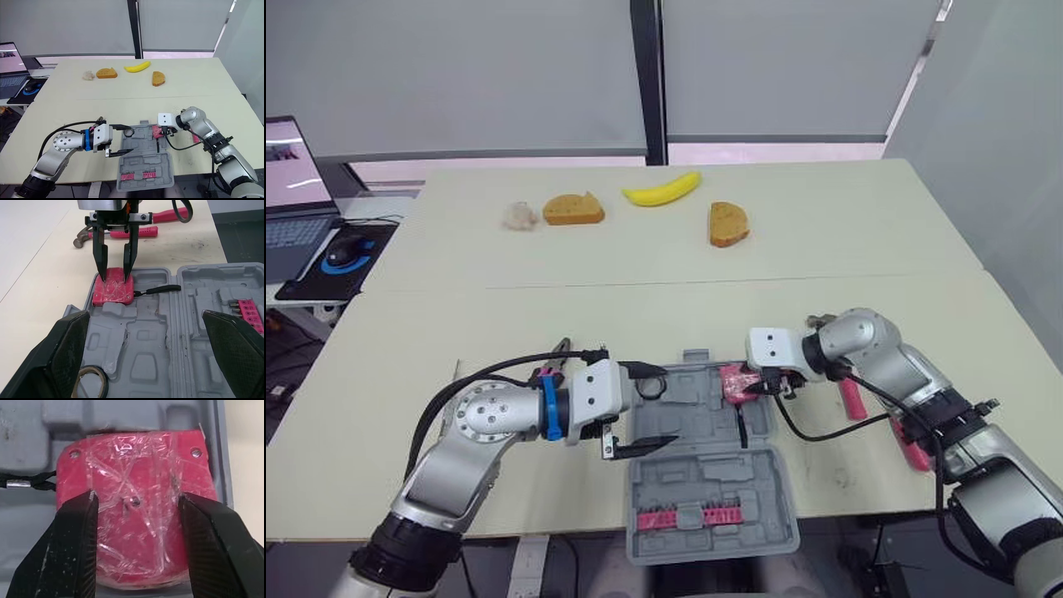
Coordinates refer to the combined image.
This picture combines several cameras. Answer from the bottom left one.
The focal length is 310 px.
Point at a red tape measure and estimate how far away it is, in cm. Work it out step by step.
Pixel: (135, 472)
Edge pixels: (131, 432), (143, 588)
Apparent size = sqrt((143 - 131)^2 + (588 - 432)^2) = 156 px
Real size: about 5.6 cm
Depth = focal length * real size / apparent size = 310 * 5.6 / 156 = 11.1 cm
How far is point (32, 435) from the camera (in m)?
0.13
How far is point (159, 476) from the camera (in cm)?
11.1
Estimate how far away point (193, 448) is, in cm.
11.9
